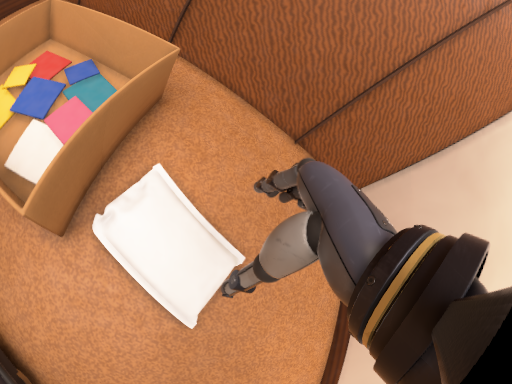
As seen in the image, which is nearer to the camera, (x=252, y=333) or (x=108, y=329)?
(x=108, y=329)

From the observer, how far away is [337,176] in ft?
0.361

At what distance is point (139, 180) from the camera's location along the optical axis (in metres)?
0.393

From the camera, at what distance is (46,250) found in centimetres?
21.8

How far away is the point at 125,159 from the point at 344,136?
0.729 metres

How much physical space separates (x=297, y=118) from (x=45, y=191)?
0.753 metres

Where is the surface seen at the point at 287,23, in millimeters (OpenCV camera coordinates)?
(93, -500, 433)

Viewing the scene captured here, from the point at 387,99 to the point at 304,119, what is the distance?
1.051 feet

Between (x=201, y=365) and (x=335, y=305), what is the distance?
50.7cm

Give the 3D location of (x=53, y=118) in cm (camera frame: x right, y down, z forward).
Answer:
(-48.2, -17.5, 26.9)

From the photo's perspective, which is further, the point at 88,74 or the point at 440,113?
the point at 440,113

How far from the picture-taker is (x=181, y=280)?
0.335 meters

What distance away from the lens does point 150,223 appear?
335 mm

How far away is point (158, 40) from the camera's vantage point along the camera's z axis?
1.111ft

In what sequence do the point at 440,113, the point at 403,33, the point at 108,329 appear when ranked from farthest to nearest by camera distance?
the point at 440,113 → the point at 403,33 → the point at 108,329

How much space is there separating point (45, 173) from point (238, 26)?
0.634m

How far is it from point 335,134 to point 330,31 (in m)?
0.389

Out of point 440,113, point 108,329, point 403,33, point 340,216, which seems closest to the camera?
point 340,216

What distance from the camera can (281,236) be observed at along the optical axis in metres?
0.102

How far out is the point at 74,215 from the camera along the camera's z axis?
280mm

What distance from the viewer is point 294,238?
0.097 meters

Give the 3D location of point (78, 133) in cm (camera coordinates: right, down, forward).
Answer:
(-25.1, -8.3, 19.2)
